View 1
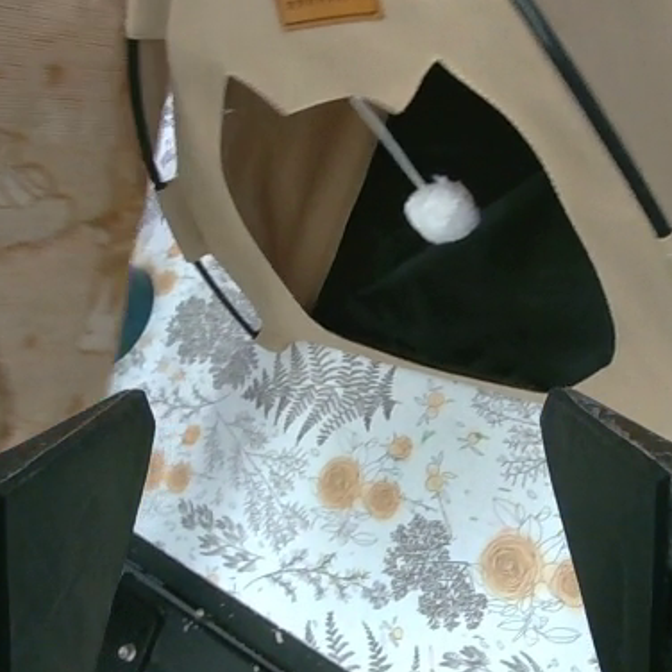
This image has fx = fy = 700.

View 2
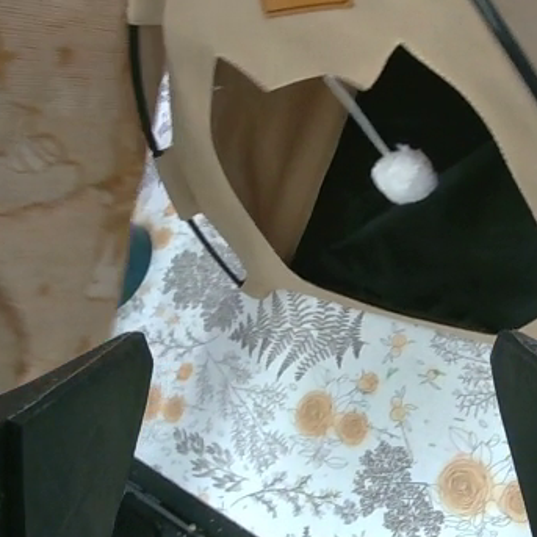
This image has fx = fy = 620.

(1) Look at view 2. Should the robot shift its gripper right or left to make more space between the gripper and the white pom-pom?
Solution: Left.
